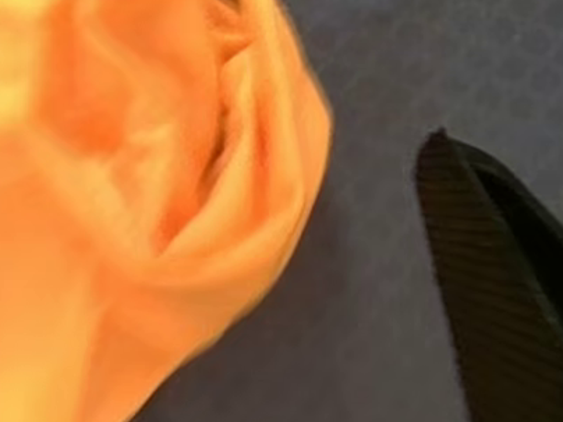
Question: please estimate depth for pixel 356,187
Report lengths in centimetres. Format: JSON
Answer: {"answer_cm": 22.9}

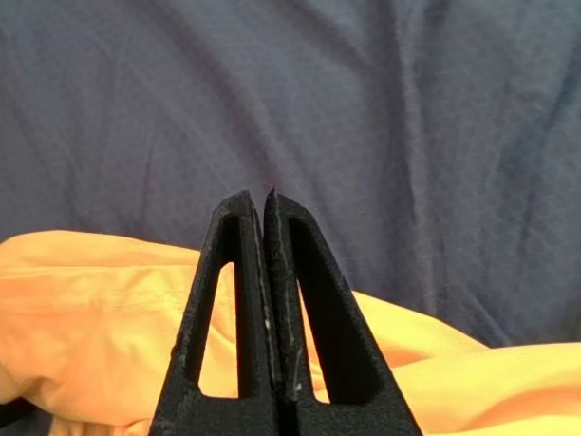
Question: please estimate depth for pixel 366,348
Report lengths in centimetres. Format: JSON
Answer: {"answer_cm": 9.6}

